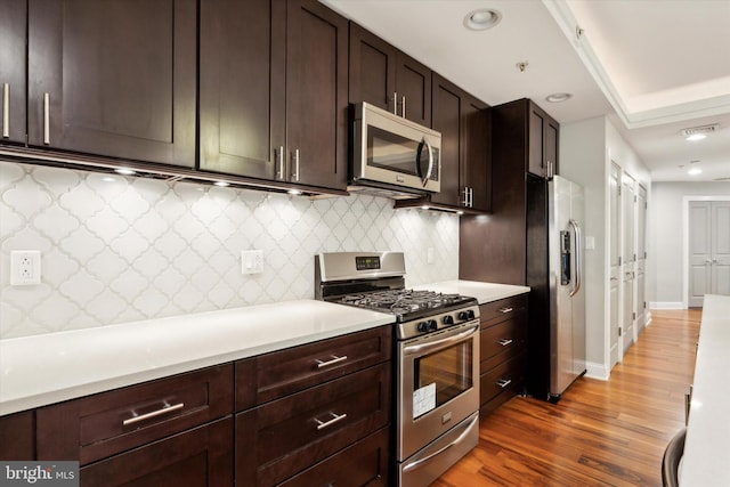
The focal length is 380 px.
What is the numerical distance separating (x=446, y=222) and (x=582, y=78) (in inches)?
56.3

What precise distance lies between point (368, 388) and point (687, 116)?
394 cm

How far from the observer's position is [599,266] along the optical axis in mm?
3465

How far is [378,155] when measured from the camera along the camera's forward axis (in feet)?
6.81

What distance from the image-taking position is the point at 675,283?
7.08 m

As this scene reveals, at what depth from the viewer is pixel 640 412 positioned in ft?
9.21

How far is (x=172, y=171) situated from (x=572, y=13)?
2271mm

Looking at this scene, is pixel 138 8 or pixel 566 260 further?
pixel 566 260

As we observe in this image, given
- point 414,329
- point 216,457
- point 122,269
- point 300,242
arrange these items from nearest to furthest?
point 216,457, point 122,269, point 414,329, point 300,242

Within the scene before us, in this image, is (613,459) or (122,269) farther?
(613,459)

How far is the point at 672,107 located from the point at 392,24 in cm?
314

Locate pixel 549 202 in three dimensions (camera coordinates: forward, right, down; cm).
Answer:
(297, 143, -32)

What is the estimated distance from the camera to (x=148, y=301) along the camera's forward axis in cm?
160

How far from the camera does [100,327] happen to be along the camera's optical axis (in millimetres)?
1469

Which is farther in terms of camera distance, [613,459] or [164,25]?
[613,459]

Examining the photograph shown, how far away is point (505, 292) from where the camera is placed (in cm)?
279

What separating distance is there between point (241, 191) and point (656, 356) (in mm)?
4713

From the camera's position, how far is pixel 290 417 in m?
1.40

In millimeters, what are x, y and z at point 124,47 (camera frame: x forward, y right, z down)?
(1266, -797, -652)

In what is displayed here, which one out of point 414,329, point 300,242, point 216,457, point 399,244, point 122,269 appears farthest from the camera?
point 399,244

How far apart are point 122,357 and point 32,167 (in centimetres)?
78

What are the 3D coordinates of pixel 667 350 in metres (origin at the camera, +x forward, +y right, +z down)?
(4.41, 3.50, 1.24)

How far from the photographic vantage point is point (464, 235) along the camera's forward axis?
136 inches
